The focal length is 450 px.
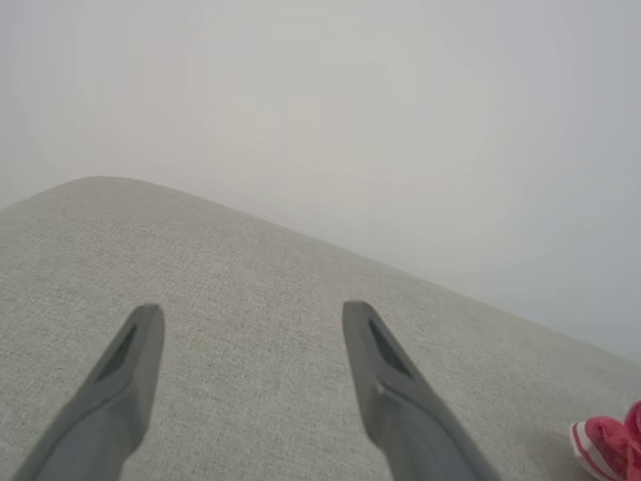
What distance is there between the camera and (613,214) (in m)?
0.676

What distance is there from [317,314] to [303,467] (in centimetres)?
13.8

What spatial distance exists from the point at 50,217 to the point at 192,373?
0.726 feet

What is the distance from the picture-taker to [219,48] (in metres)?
0.615

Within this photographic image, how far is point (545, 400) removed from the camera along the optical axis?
14.51 inches

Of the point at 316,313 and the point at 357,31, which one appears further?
the point at 357,31

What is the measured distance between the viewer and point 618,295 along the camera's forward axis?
2.400 feet

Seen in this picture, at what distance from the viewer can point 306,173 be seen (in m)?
0.682

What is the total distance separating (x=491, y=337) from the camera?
42.6 centimetres

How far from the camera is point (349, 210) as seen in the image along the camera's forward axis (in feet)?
2.301

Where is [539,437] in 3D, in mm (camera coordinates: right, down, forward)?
(147, 134, 327)

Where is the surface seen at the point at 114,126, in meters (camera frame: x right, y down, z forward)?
(-0.323, -0.179, 0.673)

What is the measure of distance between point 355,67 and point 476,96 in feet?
0.531

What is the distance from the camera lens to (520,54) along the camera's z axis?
0.590 metres

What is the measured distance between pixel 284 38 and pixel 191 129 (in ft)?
0.618

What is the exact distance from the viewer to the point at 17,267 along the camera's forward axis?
0.297 meters

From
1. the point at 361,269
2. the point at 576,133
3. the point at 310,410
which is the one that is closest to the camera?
the point at 310,410

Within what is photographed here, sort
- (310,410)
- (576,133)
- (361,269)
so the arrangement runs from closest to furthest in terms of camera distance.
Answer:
(310,410), (361,269), (576,133)

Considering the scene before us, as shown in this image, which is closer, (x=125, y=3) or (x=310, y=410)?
(x=310, y=410)

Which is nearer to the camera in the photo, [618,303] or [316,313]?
[316,313]

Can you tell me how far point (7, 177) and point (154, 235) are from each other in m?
0.535

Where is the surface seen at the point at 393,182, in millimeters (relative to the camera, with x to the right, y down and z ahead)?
(102, -84, 679)

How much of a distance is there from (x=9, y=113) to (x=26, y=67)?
0.287 feet
